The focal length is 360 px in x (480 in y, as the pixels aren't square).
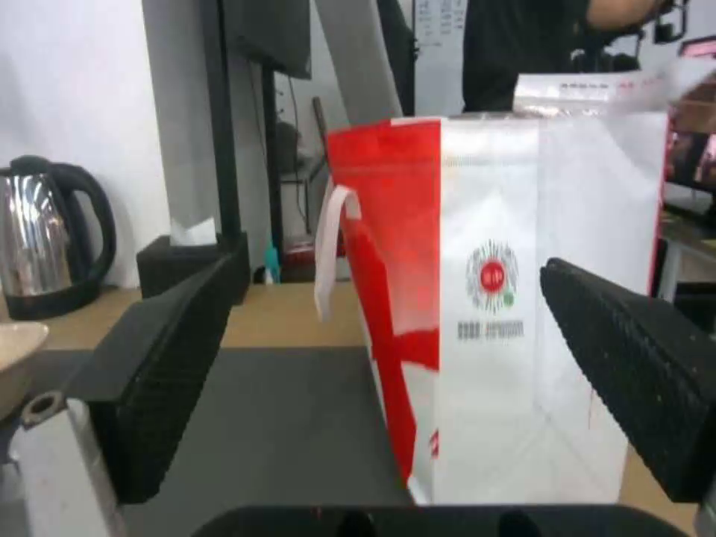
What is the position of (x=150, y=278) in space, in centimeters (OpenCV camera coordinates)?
(-40.4, 1.2, 70.3)

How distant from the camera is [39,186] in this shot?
2.326 feet

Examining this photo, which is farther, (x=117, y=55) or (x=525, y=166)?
(x=117, y=55)

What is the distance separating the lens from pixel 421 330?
0.955ft

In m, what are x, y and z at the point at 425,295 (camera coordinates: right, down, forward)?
(0.053, 0.015, 0.285)

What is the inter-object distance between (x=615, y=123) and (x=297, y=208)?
1.577 metres

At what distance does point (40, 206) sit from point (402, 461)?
0.796 metres

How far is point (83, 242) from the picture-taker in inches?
30.91

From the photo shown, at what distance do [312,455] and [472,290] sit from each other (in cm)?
23.3

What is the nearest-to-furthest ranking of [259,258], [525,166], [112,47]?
[525,166] → [112,47] → [259,258]

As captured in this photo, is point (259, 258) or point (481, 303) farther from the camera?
point (259, 258)

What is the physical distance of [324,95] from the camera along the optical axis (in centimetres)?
256.4

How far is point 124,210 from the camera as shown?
829mm

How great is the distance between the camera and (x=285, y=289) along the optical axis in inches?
31.46

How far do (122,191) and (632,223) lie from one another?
3.053 feet

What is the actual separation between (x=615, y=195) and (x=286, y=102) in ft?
7.199

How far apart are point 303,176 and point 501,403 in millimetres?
1685

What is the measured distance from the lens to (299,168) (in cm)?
189.0

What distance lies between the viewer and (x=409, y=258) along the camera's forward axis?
28.8cm

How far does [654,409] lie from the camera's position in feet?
0.246

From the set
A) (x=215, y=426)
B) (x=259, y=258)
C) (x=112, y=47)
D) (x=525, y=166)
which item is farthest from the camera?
(x=259, y=258)

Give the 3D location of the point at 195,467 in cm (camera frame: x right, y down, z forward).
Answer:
(-17.4, 15.9, 38.8)

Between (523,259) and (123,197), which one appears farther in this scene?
(123,197)
